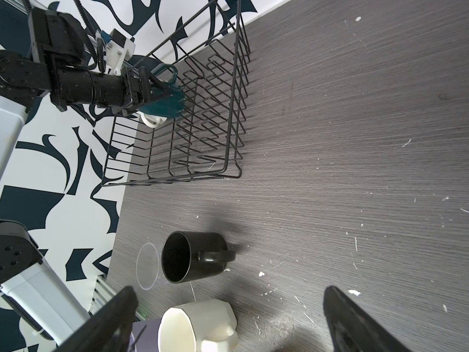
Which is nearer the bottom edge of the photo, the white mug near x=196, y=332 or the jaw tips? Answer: the white mug near x=196, y=332
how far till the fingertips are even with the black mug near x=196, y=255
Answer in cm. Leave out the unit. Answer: 18.1
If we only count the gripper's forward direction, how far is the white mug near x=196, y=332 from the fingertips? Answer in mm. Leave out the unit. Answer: 97
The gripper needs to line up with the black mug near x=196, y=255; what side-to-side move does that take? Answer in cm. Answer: 6.6 to the left
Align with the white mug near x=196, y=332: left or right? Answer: left
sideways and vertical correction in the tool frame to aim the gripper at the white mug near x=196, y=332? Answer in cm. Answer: 5.5 to the left, then 20.9 down
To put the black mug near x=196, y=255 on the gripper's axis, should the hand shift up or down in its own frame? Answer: down
